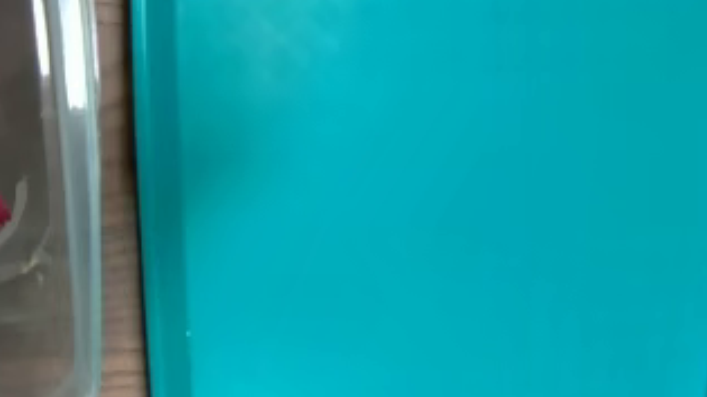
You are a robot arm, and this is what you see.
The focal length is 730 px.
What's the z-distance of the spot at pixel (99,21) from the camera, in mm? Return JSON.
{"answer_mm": 254}
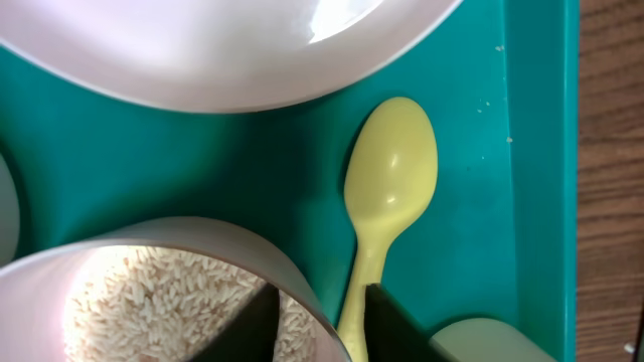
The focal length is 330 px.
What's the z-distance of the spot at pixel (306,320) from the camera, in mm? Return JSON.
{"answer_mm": 124}
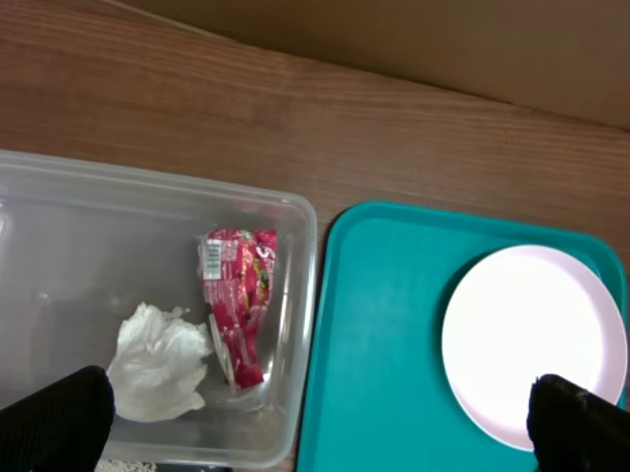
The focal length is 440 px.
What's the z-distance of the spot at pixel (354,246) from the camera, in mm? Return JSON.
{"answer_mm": 421}
